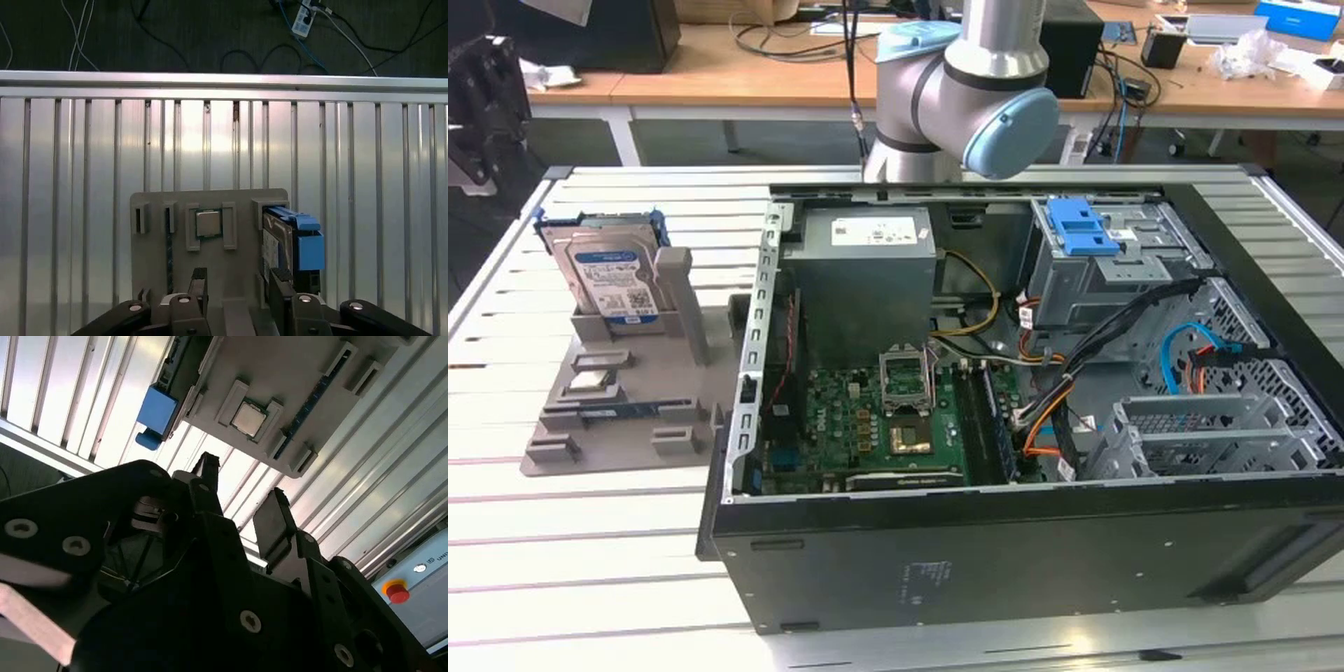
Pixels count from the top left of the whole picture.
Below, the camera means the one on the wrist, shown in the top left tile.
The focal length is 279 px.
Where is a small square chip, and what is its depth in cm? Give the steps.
Location: (207, 224)
Endpoints: (207, 211), (208, 236)
Apparent size = sqrt((208 - 207)^2 + (236 - 211)^2) = 25 px
Real size ≈ 3.3 cm
Depth = focal length * real size / apparent size = 279 * 3.3 / 25 = 36.8 cm
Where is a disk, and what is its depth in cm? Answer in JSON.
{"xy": [292, 242], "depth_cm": 21.9}
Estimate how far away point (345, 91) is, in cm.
39.3
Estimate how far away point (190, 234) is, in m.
0.353
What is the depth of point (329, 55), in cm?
126.8
